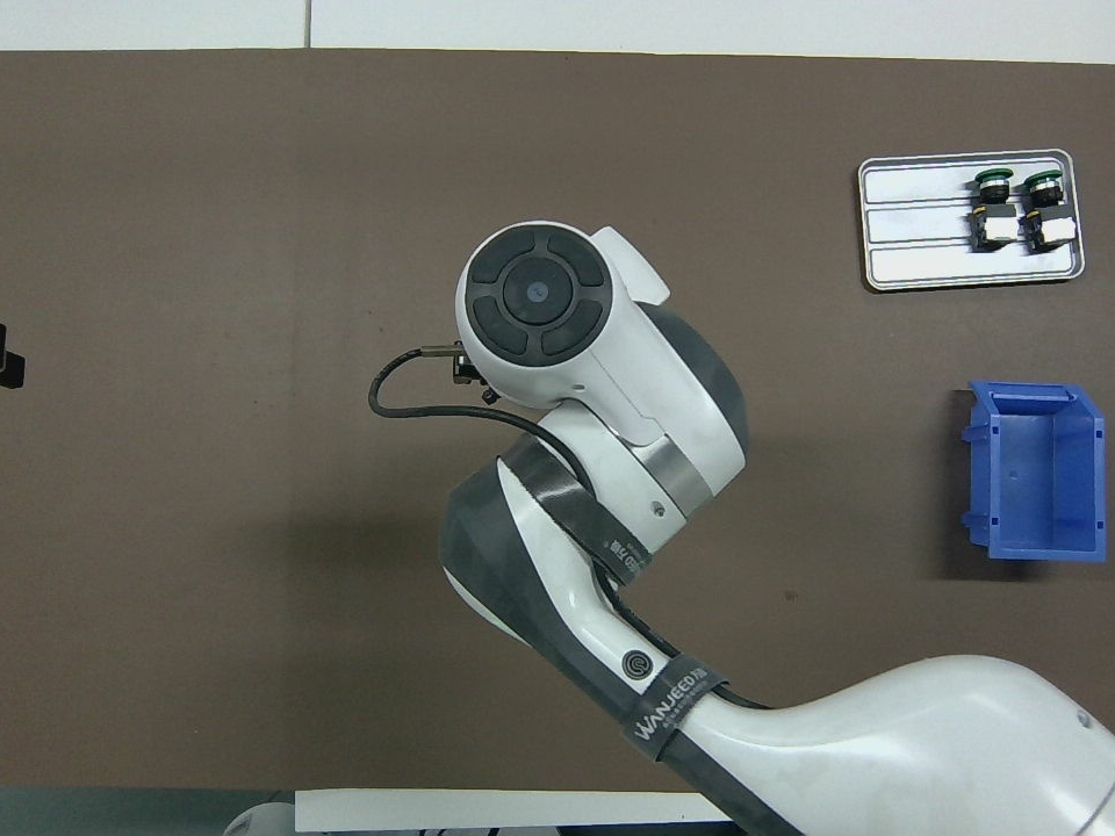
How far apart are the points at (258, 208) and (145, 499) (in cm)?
33.5
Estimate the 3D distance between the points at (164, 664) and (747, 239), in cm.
75.7
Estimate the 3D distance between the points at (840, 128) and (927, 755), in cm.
73.5
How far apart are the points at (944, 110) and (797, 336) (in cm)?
30.4
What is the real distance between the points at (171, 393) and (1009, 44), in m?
0.993
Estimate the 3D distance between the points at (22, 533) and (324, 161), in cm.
50.7
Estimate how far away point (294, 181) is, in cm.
87.5
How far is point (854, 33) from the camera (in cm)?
89.2
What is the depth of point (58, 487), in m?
0.844
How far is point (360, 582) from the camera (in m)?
0.838
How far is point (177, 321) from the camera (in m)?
0.852
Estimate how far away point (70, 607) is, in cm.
83.2
